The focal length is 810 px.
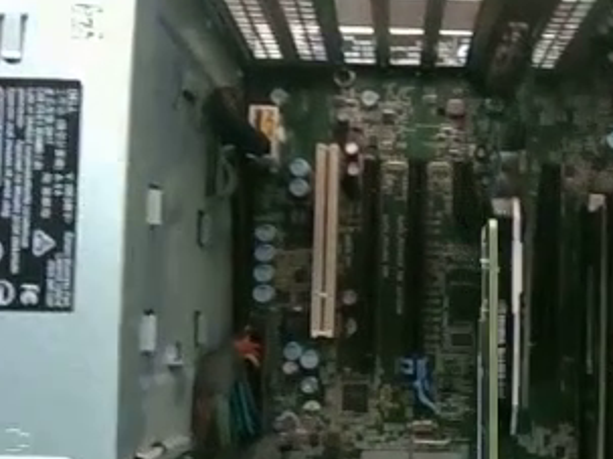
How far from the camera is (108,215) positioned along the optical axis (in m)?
0.233

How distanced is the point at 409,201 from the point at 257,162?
0.229ft

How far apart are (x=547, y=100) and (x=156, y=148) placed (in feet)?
0.635

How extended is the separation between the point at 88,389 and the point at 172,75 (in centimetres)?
10.6

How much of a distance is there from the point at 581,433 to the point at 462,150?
0.464ft

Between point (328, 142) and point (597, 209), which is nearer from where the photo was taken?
point (597, 209)

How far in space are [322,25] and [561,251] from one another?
0.146 meters

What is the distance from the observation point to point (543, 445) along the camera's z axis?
351mm

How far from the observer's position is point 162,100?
0.875 ft

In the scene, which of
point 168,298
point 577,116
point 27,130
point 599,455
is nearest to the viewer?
point 27,130

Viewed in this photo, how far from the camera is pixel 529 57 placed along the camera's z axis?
1.116 feet

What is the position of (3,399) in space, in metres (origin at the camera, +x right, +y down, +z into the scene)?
(-0.081, 0.046, 0.230)

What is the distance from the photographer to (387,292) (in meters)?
0.365

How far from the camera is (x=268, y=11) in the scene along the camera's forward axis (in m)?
0.313

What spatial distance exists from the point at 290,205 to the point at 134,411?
15.2 centimetres

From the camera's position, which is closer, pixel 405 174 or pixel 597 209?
pixel 597 209

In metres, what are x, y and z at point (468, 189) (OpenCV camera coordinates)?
(0.074, -0.019, 0.363)

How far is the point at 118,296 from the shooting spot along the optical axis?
0.231m

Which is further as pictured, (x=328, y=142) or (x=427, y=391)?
(x=328, y=142)

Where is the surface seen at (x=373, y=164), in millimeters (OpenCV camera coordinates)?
(31, -29, 367)

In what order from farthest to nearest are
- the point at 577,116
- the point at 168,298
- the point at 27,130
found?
the point at 577,116
the point at 168,298
the point at 27,130

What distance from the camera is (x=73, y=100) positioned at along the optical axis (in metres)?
0.237

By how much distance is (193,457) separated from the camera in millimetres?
268
